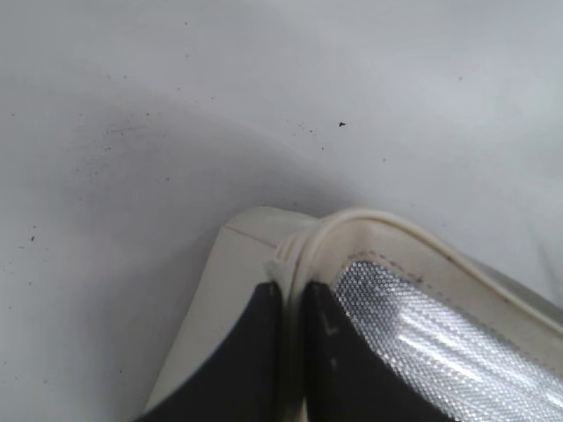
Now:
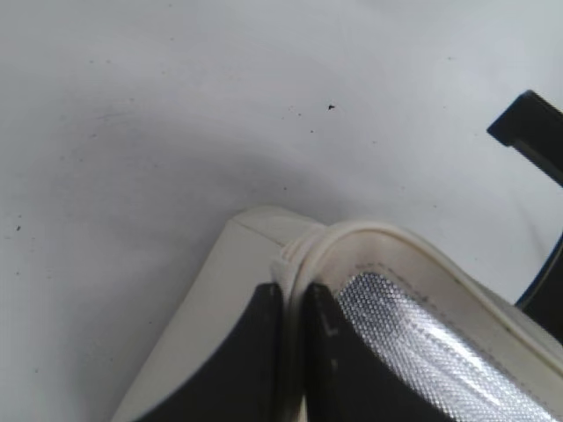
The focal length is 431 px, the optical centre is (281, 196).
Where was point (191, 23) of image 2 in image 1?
[206, 41]
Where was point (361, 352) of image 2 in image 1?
on the gripper
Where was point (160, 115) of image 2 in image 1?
[174, 130]
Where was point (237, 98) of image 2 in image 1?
[249, 113]
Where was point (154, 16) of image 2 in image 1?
[170, 34]
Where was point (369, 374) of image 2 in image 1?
on the gripper
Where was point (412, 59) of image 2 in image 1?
[421, 78]
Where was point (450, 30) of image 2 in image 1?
[459, 50]
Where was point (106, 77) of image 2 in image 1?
[122, 92]
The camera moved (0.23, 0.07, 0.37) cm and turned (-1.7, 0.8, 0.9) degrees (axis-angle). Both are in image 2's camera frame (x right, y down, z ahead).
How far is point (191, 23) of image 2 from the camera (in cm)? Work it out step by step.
Match in image 1: (206, 41)
Lens distortion: small
Corrected for the turn = (206, 41) rotated by (1.7, -0.8, -0.9) degrees = (196, 27)
Disparity in x = 196 - 191 = 5 px, too small to triangulate
Depth ≈ 26.8 cm
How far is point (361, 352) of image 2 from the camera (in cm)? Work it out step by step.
Match in image 1: it moves with the camera, so can't triangulate
Depth ≈ 8.3 cm
